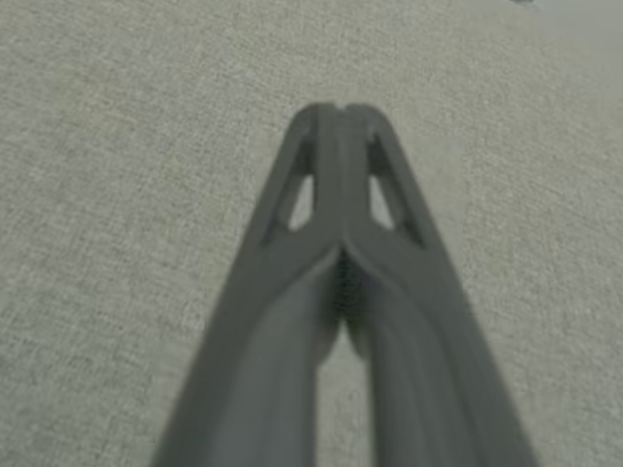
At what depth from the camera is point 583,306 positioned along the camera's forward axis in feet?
0.91

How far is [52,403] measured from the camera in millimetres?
190

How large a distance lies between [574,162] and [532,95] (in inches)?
1.73

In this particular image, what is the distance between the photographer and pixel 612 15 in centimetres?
73.0

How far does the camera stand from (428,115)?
0.31m

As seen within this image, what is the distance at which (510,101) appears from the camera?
344 mm

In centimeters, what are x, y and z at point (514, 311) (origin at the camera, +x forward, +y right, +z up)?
(26.2, 6.7, -2.5)

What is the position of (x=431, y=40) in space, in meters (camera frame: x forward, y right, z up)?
(0.354, 0.056, 0.089)

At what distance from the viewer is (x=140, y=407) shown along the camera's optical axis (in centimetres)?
19.7

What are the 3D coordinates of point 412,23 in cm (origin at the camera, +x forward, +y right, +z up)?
(36.0, 4.8, 10.0)

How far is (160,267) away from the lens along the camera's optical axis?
0.22 m

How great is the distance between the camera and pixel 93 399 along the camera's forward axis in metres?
0.19

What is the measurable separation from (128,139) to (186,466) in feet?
0.62

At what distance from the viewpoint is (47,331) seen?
0.650 feet
